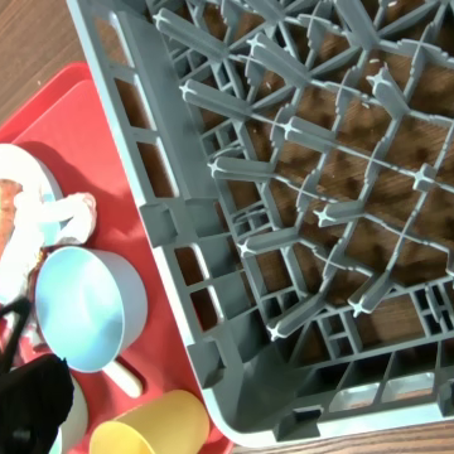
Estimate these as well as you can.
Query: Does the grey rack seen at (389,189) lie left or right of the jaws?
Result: Right
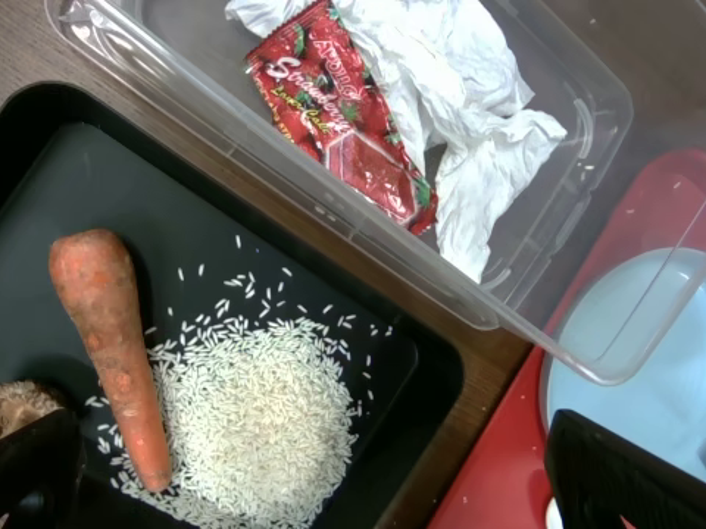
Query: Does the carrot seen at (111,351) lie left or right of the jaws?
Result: Left
